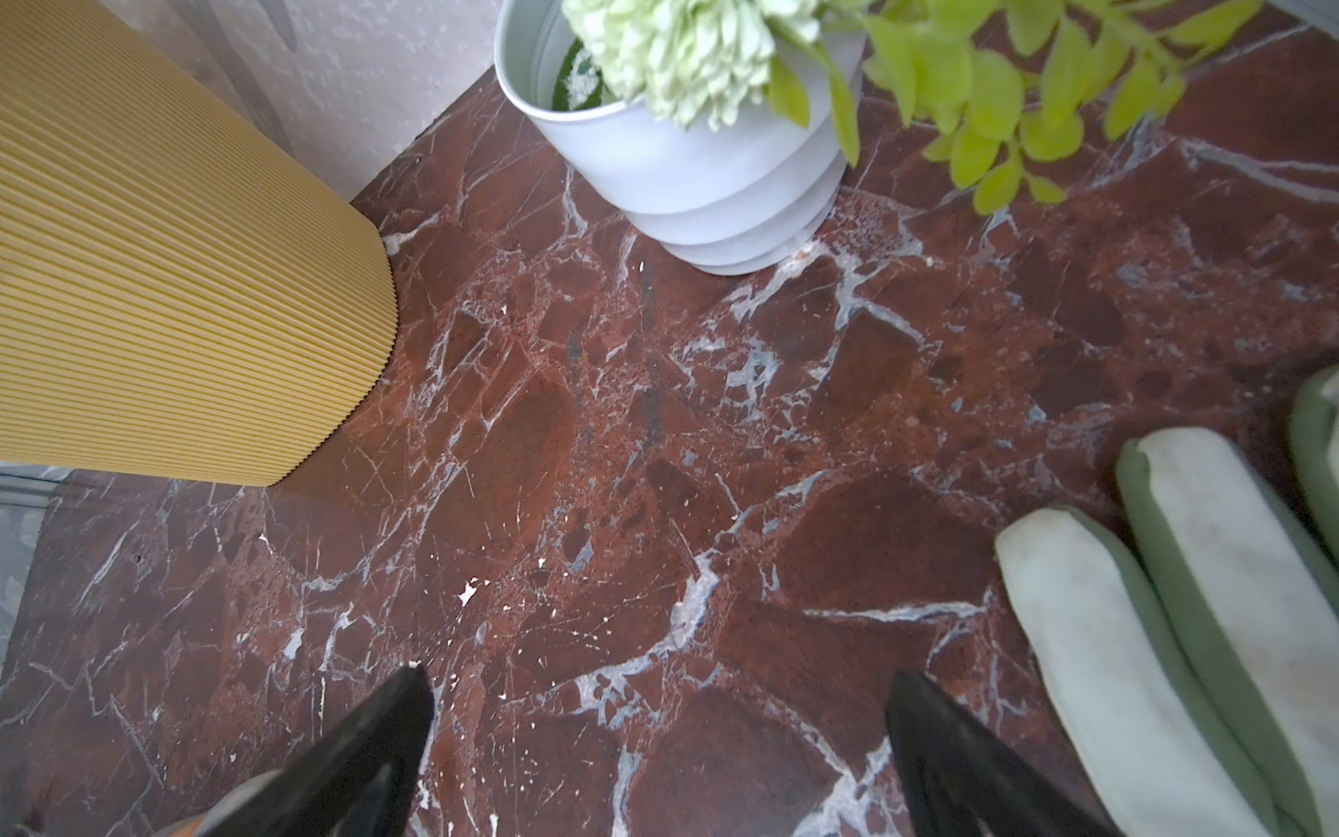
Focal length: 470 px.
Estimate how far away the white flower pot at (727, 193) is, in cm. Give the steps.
True size ≈ 12.4 cm
Edge pixels: (525, 114), (840, 177)
Apparent size = √((840 - 525)² + (177 - 114)²) = 321 px
Depth = focal length · true size / apparent size = 470 · 12.4 / 321 = 18.2 cm
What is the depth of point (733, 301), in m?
0.234
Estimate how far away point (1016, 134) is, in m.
0.115
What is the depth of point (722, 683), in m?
0.187
